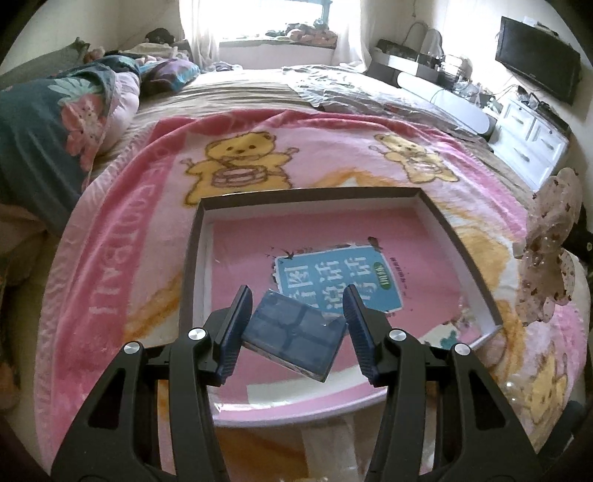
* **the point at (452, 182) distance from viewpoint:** 39.0 centimeters
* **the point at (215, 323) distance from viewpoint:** 8.3 centimeters
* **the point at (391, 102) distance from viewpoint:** 71.7 centimeters
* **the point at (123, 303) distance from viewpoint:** 18.7 centimeters
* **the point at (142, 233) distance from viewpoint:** 25.0 centimeters
